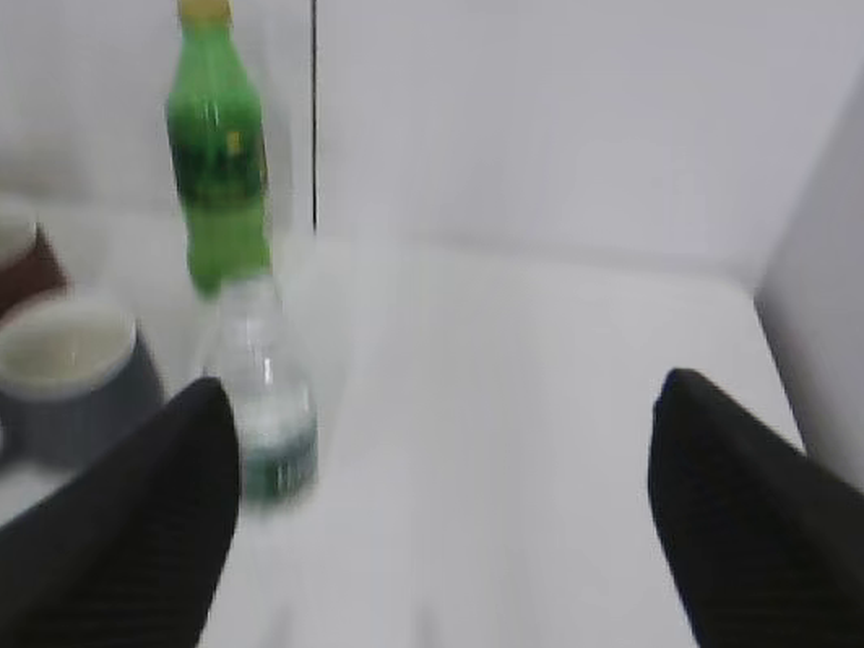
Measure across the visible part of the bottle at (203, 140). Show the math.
True span ≈ 5.5 cm
Endpoints: (171, 144), (261, 133)
Span in pixels = √((261 - 171)² + (144 - 133)²) = 91 px
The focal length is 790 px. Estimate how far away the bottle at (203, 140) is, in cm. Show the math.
Depth = focal length × true span / span in pixels = 790 × 5.5 / 91 = 47.7 cm
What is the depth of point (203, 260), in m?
0.560
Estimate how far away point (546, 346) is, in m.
0.553
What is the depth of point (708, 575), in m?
0.100
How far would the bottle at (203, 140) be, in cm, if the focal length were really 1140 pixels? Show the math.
Depth = focal length × true span / span in pixels = 1140 × 5.5 / 91 = 68.9 cm
